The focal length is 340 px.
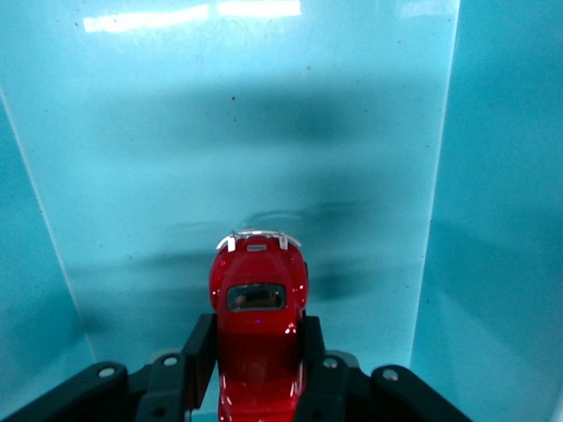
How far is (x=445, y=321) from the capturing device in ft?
0.66

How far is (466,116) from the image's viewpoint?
0.17m

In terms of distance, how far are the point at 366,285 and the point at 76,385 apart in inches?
6.59

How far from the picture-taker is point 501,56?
143 mm

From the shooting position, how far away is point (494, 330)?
16.1 cm

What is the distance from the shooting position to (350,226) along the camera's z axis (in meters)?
0.20

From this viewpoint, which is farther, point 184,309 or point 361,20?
point 184,309

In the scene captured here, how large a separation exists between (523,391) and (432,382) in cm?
8.4

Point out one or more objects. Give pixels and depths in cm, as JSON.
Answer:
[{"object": "red beetle toy", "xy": [259, 325], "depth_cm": 13.2}]

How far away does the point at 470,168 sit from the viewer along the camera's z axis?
16.8 cm

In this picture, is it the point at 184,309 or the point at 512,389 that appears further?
the point at 184,309

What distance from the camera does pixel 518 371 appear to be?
0.15 metres

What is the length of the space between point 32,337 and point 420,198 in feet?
0.74

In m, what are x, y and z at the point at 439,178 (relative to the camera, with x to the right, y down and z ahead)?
(0.089, -0.019, 0.193)

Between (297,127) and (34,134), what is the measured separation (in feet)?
0.43

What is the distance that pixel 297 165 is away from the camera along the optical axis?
187 mm

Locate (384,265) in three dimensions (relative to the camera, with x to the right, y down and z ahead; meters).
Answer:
(0.065, 0.034, 0.217)
